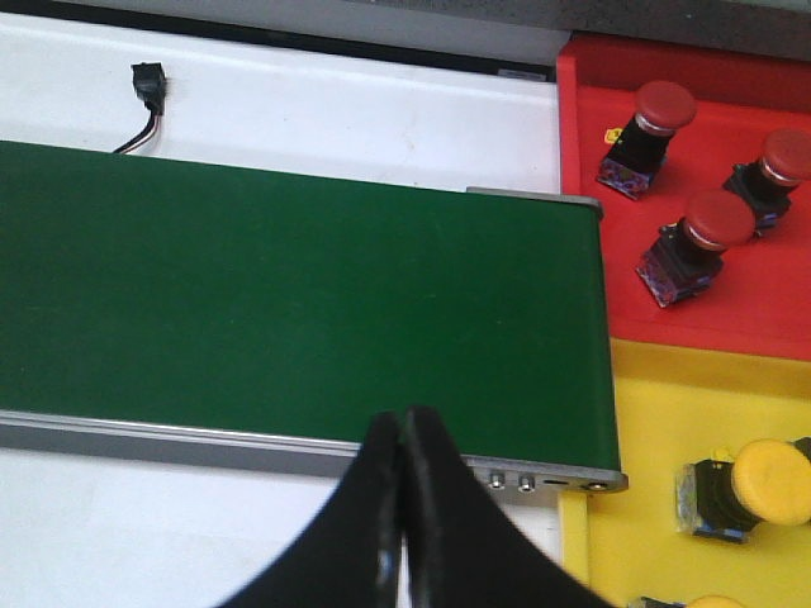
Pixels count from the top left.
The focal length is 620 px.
As far as I can tell, the red tray at column 755, row 309 is 406 millimeters from the camera.
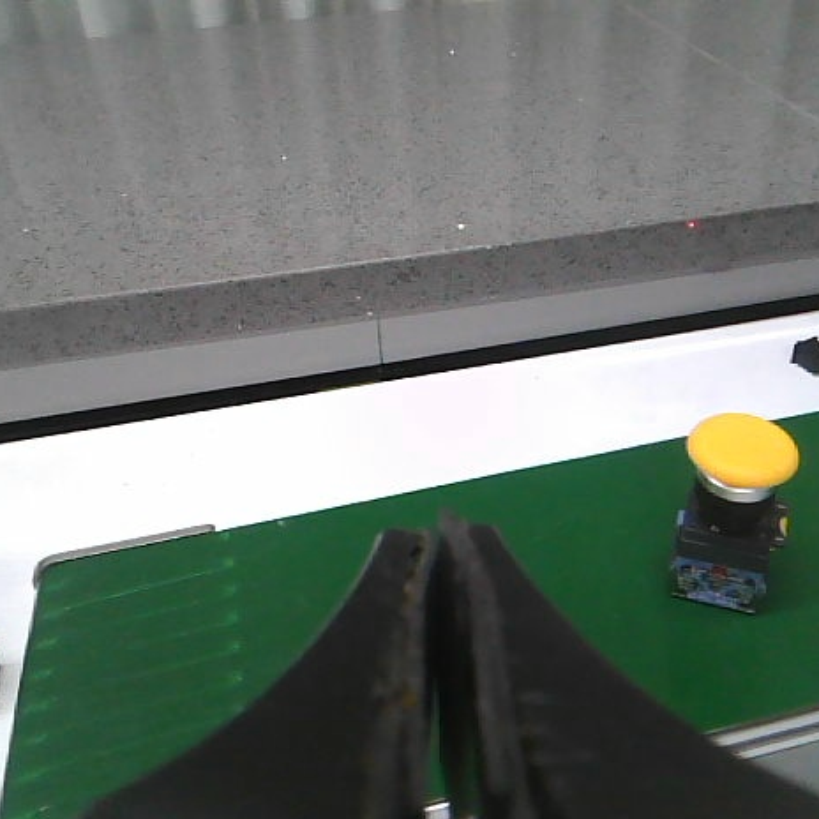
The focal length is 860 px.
As far as I can tell, the yellow button at column 738, row 449 is 316 millimeters from the camera.
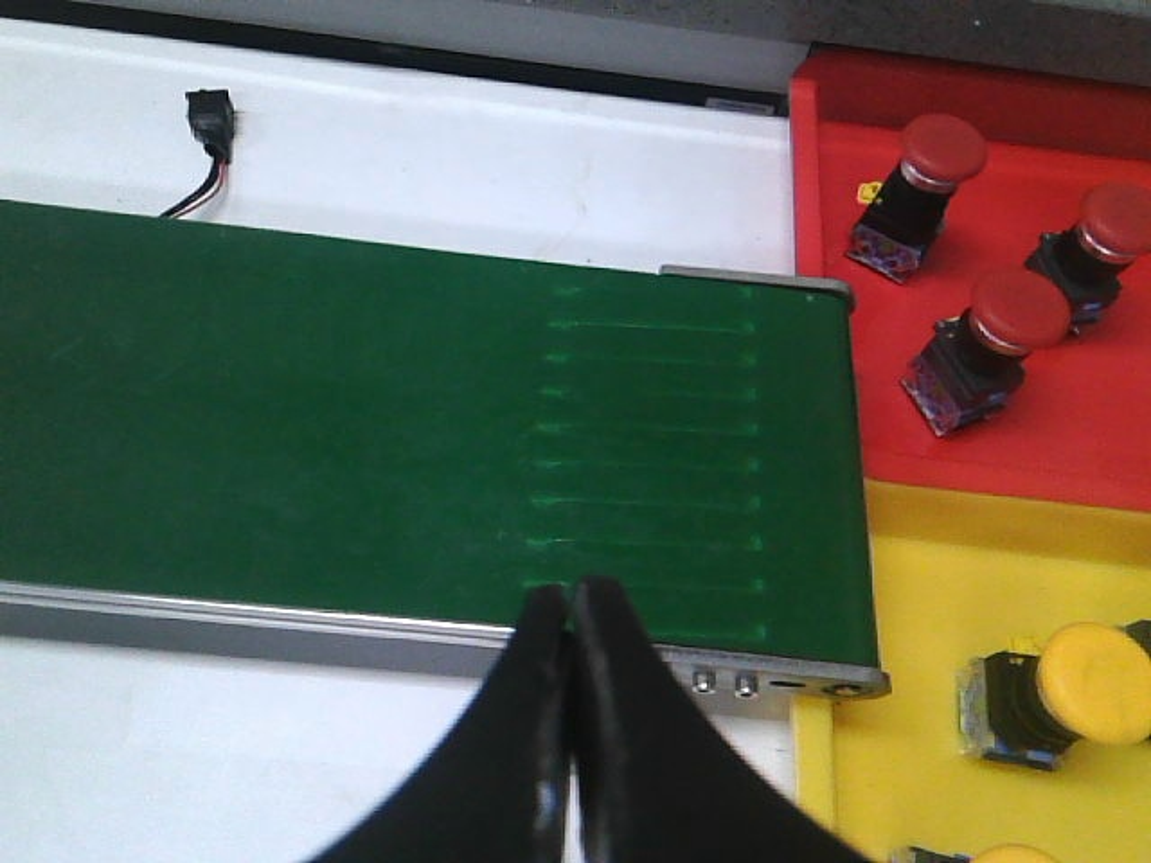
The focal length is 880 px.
As far as I can tell, the red tray at column 1069, row 441 is 405 millimeters from the camera.
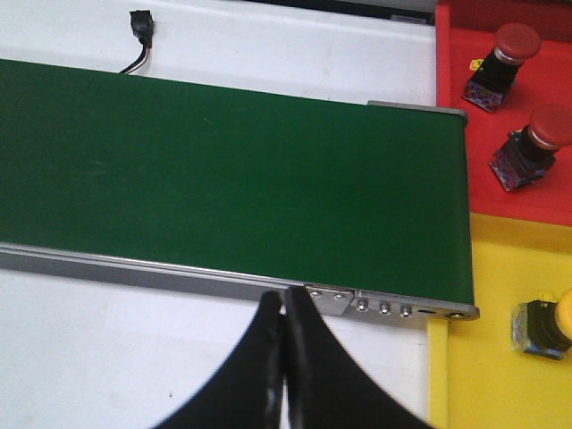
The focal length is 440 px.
As far as I can tell, the red tray at column 545, row 76 is 452 millimeters from the camera.
